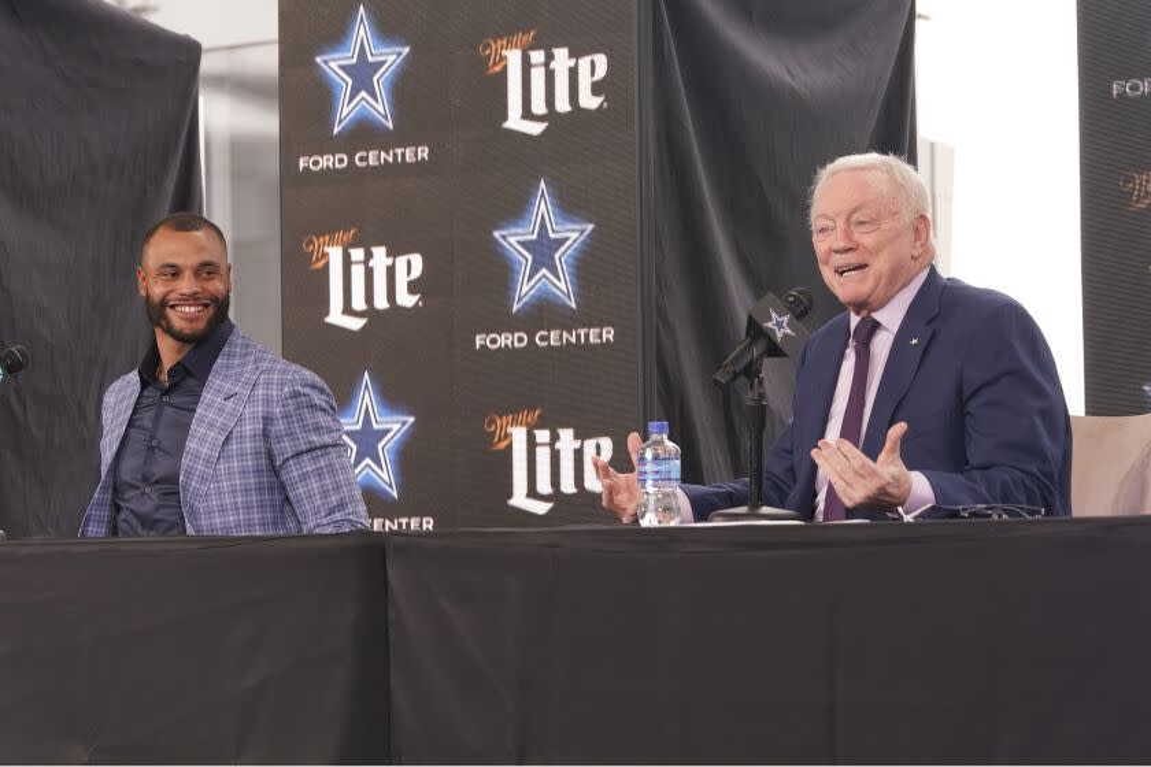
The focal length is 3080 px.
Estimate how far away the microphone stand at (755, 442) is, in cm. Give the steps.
Edges: (760, 362), (798, 520)
Physical size parallel to the image plane ≈ 26.4 cm
Size in pixels = √((798 − 760)² + (520 − 362)²) = 163 px
Distance from the camera = focal length × physical size ÷ size in pixels = 3080 × 26.4 ÷ 163 = 498.8 cm
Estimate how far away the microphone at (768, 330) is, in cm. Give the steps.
Edges: (713, 381), (808, 292)
Physical size parallel to the image plane ≈ 20.7 cm
Size in pixels = √((808 − 713)² + (381 − 292)²) = 130 px
Distance from the camera = focal length × physical size ÷ size in pixels = 3080 × 20.7 ÷ 130 = 490.4 cm
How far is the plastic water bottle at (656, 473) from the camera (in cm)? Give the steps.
Edges: (658, 421), (657, 526)
Physical size parallel to the image plane ≈ 19.4 cm
Size in pixels = √((658 − 657)² + (526 − 421)²) = 105 px
Distance from the camera = focal length × physical size ÷ size in pixels = 3080 × 19.4 ÷ 105 = 569.1 cm
